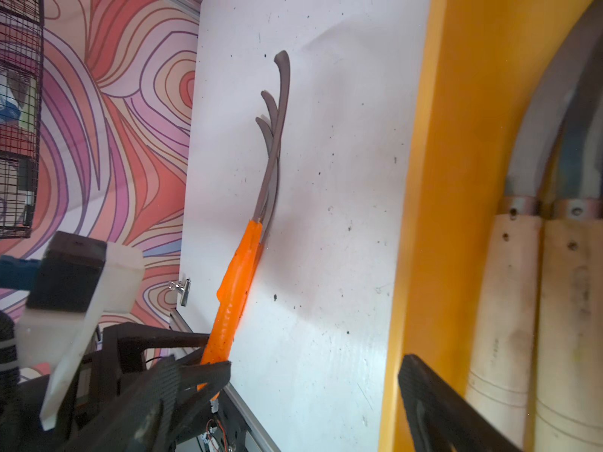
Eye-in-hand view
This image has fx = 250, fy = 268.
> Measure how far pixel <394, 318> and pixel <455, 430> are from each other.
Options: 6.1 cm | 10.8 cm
6.1 cm
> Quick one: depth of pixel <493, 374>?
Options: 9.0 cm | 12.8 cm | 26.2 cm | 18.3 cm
12.8 cm
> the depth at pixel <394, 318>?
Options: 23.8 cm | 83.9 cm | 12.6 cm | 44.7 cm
12.6 cm
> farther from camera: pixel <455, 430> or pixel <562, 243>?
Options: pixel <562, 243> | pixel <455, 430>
pixel <562, 243>
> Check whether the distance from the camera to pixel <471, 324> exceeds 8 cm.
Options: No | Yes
Yes
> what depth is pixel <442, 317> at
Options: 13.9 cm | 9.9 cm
13.9 cm
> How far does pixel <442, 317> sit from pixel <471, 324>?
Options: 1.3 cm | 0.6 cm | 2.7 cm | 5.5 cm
2.7 cm
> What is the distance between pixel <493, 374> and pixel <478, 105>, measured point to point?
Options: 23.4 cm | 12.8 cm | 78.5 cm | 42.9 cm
12.8 cm
